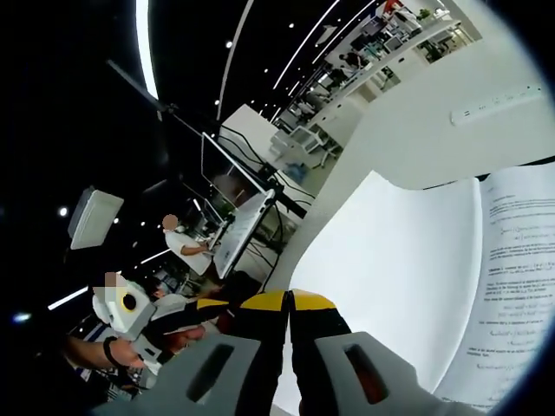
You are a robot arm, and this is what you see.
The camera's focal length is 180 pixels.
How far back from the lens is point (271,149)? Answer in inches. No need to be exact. 163 in.
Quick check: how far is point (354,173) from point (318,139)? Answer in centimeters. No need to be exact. 272 cm.
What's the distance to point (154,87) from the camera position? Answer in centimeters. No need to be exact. 128 cm.
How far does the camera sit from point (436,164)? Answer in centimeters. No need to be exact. 21 cm.
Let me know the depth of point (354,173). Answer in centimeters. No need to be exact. 46 cm.
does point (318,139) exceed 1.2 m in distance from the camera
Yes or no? Yes.
